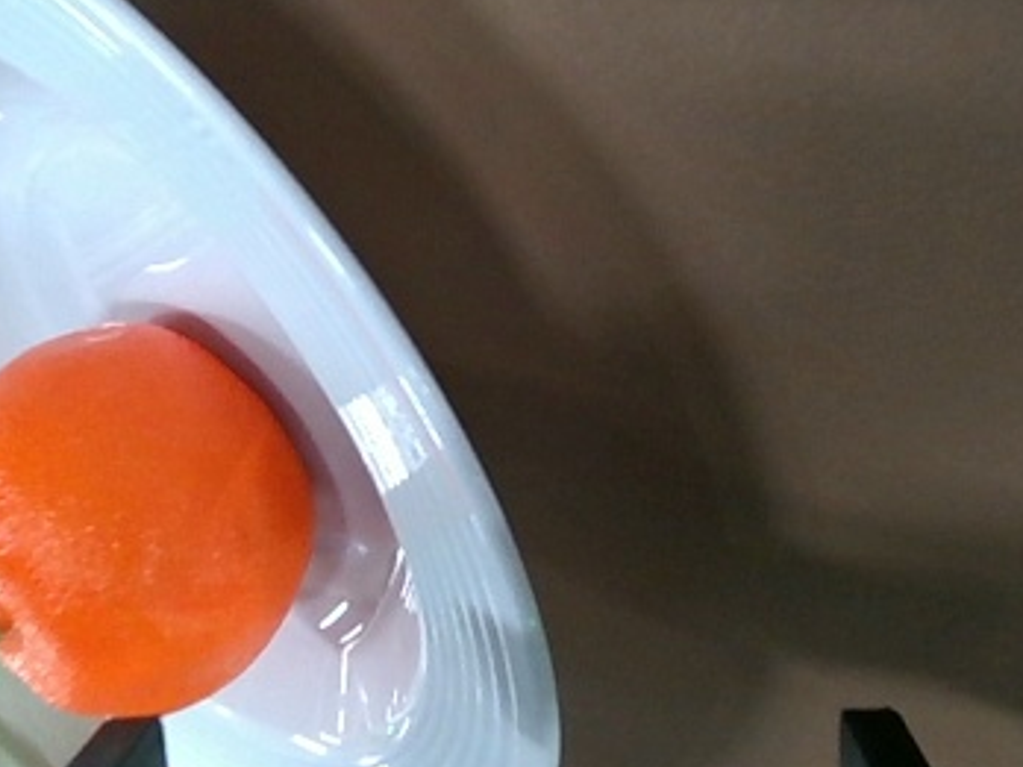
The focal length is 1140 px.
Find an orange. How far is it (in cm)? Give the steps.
Position in the image: (113, 521)
Endpoints: (0, 369), (257, 656)
Size in pixels = √((257 − 0)² + (656 − 369)²) = 385 px
Physical size ≈ 7.0 cm
Depth = focal length × physical size ÷ size in pixels = 1140 × 7.0 ÷ 385 = 20.7 cm
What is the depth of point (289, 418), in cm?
21.4
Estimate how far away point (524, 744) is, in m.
0.17
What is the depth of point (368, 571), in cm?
21.6
